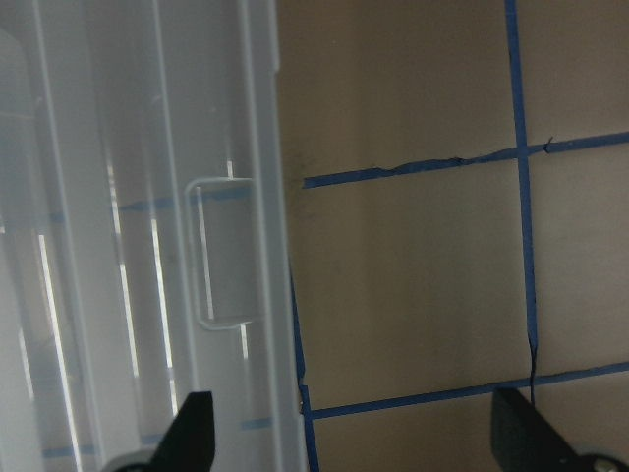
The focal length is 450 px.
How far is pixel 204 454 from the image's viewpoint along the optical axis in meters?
0.134

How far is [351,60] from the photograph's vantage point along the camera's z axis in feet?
1.365

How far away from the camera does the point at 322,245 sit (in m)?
0.444

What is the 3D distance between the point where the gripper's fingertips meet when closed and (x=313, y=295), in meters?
0.293

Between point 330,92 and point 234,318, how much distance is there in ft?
0.778

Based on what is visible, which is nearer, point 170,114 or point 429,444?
point 170,114

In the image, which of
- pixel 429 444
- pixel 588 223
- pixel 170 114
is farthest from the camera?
pixel 429 444

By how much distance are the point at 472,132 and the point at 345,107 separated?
0.123 meters

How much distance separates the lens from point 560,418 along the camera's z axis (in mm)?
486

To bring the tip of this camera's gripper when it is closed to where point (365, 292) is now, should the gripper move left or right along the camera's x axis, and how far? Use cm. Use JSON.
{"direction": "right", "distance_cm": 3.4}

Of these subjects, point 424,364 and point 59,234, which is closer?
point 59,234

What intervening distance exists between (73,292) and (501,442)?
424mm

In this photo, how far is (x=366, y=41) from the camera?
41.4 centimetres

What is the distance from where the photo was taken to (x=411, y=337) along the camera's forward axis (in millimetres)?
464

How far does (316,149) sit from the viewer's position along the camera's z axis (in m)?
0.428

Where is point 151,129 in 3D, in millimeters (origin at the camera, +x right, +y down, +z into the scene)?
(-156, -96, 420)

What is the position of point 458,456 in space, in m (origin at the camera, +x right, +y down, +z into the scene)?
(0.149, 0.241, 0.489)

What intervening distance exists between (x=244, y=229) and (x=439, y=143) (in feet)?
0.670

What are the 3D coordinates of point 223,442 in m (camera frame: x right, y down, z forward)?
(-0.101, 0.220, 0.474)

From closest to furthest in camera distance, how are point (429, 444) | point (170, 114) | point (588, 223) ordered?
point (170, 114) → point (588, 223) → point (429, 444)

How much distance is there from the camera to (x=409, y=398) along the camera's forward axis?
0.475 meters

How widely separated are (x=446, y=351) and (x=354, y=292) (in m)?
0.116

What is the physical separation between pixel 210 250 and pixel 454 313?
25.2 centimetres

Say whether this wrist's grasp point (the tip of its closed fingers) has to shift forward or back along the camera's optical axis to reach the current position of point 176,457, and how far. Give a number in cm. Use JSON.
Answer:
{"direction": "back", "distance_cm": 5.0}

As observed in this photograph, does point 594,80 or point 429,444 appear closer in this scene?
point 594,80

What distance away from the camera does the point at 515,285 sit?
459mm

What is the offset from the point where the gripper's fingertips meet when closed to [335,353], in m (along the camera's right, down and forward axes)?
(0.005, 0.063, 0.304)
